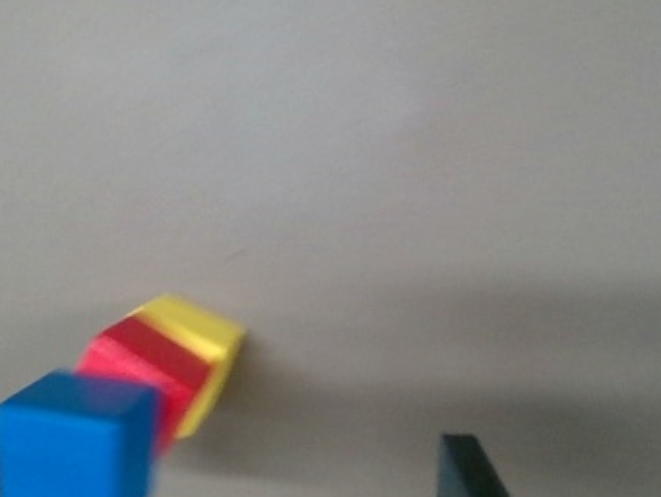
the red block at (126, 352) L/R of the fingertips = left
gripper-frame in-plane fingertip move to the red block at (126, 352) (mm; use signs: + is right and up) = -51, -31
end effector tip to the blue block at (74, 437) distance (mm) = 113
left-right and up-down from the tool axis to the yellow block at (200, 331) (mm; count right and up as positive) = -25, -41
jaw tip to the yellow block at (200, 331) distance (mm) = 216
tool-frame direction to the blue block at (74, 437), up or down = down
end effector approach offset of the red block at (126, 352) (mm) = 152
